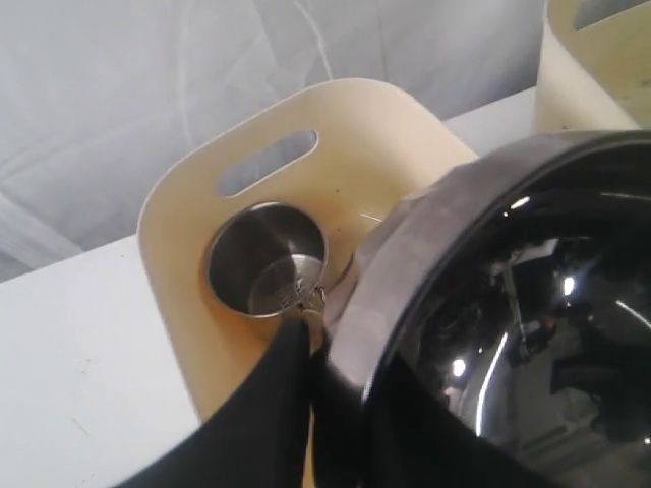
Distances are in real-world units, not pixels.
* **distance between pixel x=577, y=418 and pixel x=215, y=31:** 37.0cm
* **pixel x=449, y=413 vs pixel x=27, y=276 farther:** Pixel x=27, y=276
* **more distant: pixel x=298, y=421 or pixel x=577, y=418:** Pixel x=577, y=418
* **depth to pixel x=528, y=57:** 51.3cm
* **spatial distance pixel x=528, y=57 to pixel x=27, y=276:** 53.0cm
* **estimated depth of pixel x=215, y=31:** 40.0cm
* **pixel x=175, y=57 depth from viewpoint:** 40.8cm
